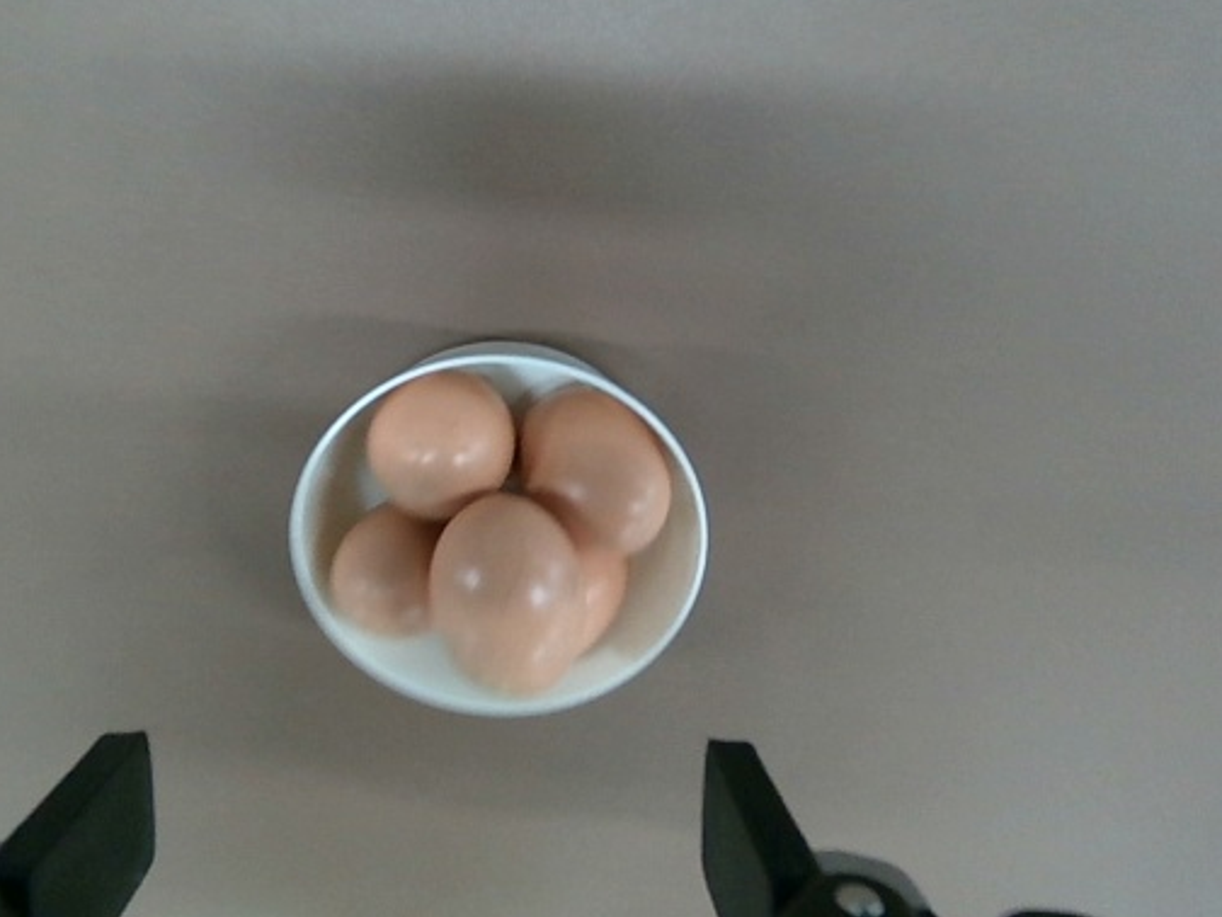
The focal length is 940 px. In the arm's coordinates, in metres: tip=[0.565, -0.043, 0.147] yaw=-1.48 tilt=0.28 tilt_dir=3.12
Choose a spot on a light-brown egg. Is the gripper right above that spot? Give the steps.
Light-brown egg: pixel (592, 462)
Where the gripper would land: (464, 510)
Offset right in the picture ≈ 0.035 m
Offset up in the picture ≈ 0.008 m
Picture right, in the arm's axes = (cos(yaw), sin(yaw)) = (cos(-1.48), sin(-1.48)) = (0.091, -0.996)
Picture up, in the arm's axes = (-sin(yaw), cos(yaw)) = (0.996, 0.091)
Move = offset right · picture right + offset up · picture up = 0.035 · (0.091, -0.996) + 0.008 · (0.996, 0.091) = (0.011, -0.034) m
Target = tip + move = (0.565, -0.043) + (0.011, -0.034) = (0.576, -0.077) m
Length of the move = √(0.011² + (-0.034)²) = 0.036 m
Lined up (within 0.02 m)? 0.036 ≥ 0.02, so no
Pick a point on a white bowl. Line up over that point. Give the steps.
White bowl: pixel (338, 488)
Where the gripper would land: (464, 510)
Offset right in the picture ≈ -0.039 m
Offset up in the picture ≈ -0.010 m (measured parallel to the ground, though from here the point appears above the landing spot)
Picture right, in the arm's axes = (cos(yaw), sin(yaw)) = (cos(-1.48), sin(-1.48)) = (0.091, -0.996)
Picture up, in the arm's axes = (-sin(yaw), cos(yaw)) = (0.996, 0.091)
Move = offset right · picture right + offset up · picture up = -0.039 · (0.091, -0.996) + (-0.010) · (0.996, 0.091) = (-0.014, 0.038) m
Target = tip + move = (0.565, -0.043) + (-0.014, 0.038) = (0.551, -0.005) m
Length of the move = √((-0.014)² + 0.038²) = 0.040 m
Lined up to begin with (within 0.02 m)? 0.040 ≥ 0.02, so no
